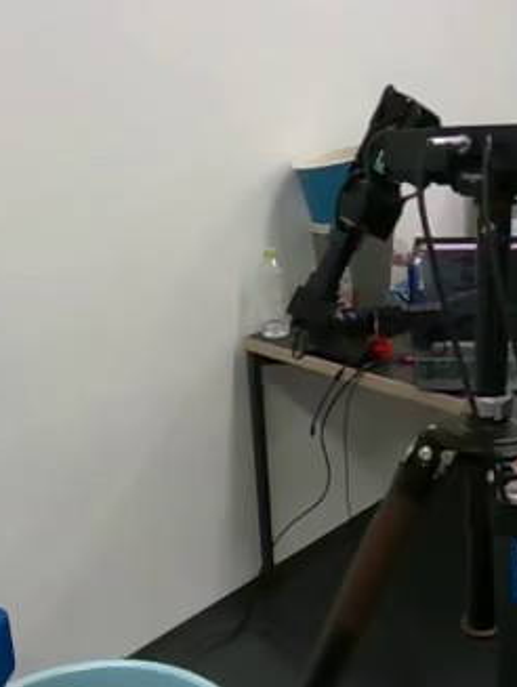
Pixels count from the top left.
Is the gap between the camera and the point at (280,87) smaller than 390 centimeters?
yep

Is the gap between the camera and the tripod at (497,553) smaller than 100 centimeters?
yep

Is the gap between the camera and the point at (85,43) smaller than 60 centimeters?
nope

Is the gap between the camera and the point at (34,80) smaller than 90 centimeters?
nope

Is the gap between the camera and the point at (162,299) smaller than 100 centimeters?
nope

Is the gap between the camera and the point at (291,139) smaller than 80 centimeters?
nope

